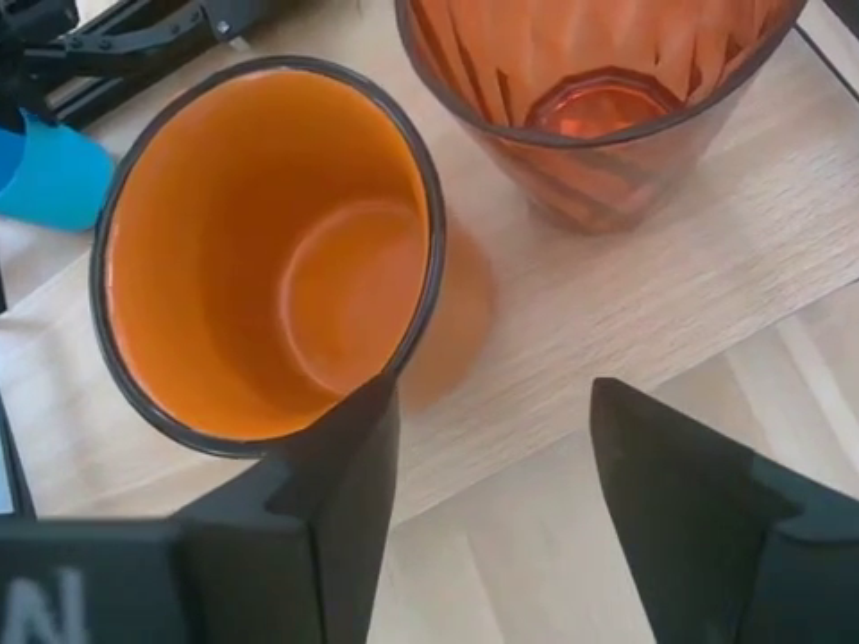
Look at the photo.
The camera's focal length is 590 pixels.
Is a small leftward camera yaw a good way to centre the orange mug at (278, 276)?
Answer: yes
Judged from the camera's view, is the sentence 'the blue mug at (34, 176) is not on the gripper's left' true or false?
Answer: false
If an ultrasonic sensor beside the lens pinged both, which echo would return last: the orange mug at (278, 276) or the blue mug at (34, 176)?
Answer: the blue mug
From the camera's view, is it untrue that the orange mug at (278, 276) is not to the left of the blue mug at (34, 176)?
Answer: no
